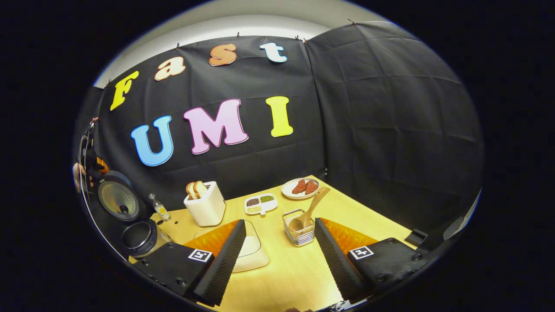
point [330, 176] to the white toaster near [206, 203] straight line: 931 mm.
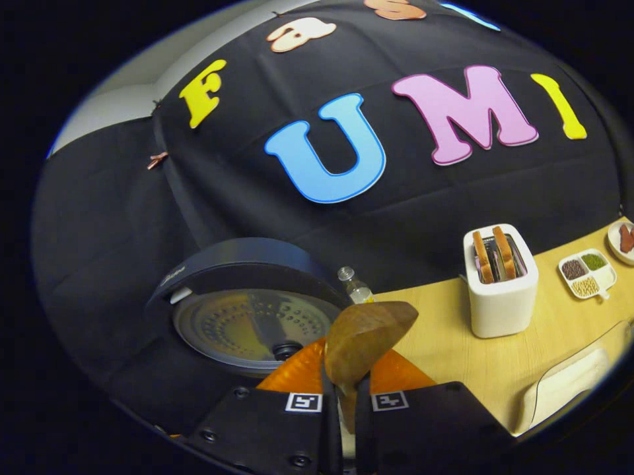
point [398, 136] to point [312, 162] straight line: 241 mm.
